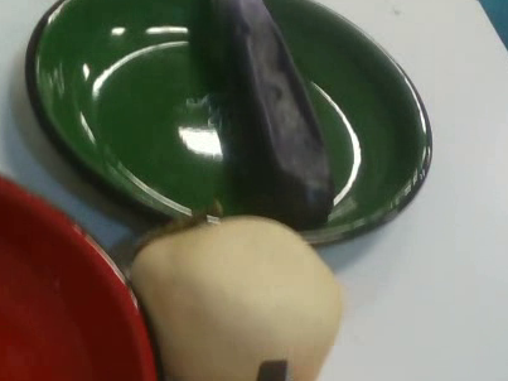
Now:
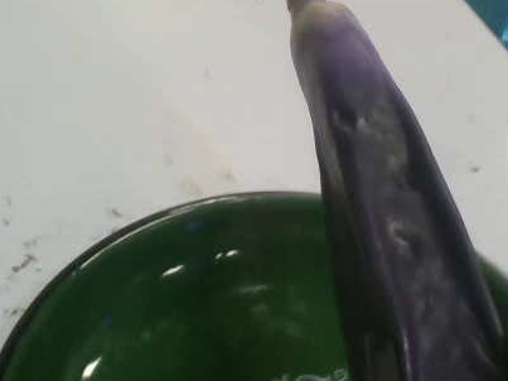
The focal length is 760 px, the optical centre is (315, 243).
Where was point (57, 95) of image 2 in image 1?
out of view
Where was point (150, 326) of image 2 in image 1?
[142, 37]
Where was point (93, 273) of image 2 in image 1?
out of view
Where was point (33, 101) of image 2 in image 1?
out of view
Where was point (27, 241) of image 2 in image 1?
out of view
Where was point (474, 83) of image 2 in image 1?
out of view
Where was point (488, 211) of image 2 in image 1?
[398, 38]
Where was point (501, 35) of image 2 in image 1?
out of view
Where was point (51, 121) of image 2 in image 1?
out of view
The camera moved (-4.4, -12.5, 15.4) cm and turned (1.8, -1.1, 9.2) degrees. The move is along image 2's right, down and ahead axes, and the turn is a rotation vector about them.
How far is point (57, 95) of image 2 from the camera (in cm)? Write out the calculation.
In image 1: out of view, so can't triangulate
Depth ≈ 41.5 cm
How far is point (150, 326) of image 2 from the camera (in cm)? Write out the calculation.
In image 1: (142, 37)
Lens distortion: small
With the camera's turn undone = (142, 37) rotated by (-1.8, 1.1, -9.2) degrees = (130, 92)
Disparity in y = 92 - 326 = -234 px
Pixels from centre = 92 - 243 = -151 px
Depth = (focal length · move down - pixels from centre · move ahead) / disparity = (760 · (-12.5) - (-151) · 15.4) / (-234) = (-9500 - (-2325.4)) / (-234) = -7174.6 / (-234) = 30.7 cm
